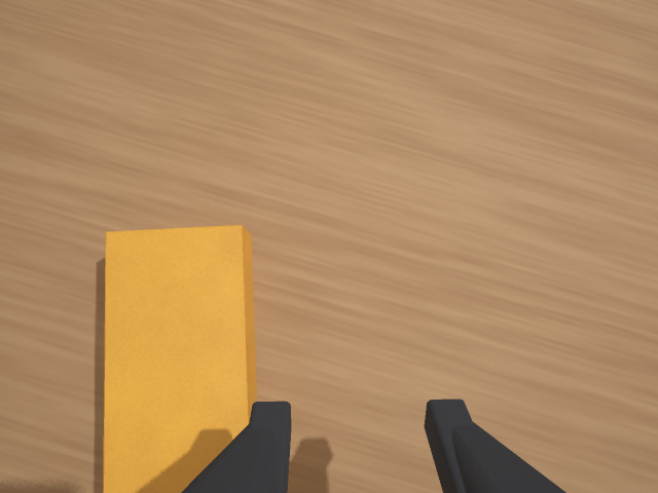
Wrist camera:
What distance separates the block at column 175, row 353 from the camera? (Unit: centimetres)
14.8

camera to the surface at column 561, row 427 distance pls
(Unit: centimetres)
16.9

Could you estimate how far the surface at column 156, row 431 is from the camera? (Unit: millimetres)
145

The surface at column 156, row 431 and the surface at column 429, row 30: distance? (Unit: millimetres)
177

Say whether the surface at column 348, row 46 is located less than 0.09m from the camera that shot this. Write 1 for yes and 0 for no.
0

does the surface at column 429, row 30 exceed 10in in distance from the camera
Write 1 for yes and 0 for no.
0

